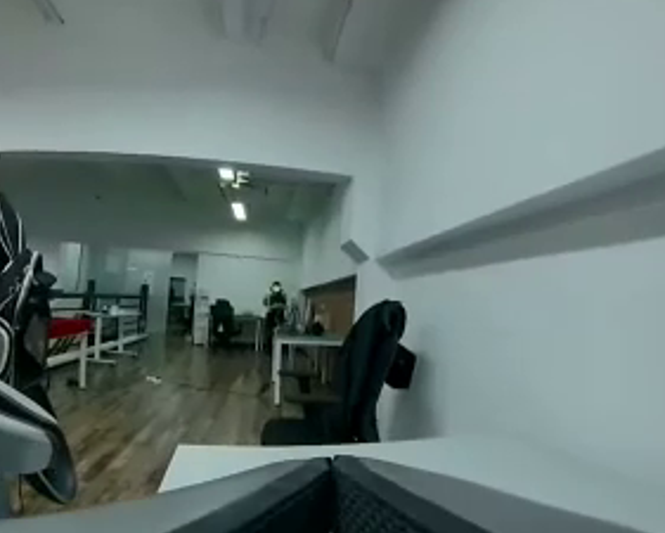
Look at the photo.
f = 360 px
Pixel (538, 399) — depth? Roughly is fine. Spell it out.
One hundred twelve centimetres

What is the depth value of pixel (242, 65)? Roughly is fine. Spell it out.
Two hundred eighty-three centimetres

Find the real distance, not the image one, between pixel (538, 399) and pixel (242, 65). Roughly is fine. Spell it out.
Three hundred twenty centimetres

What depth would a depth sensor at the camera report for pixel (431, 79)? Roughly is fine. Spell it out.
One hundred ninety centimetres

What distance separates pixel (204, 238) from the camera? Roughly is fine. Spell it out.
Five hundred thirty-one centimetres

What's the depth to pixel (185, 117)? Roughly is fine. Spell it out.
Two hundred sixty-nine centimetres

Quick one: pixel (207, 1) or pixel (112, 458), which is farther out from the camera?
Pixel (207, 1)

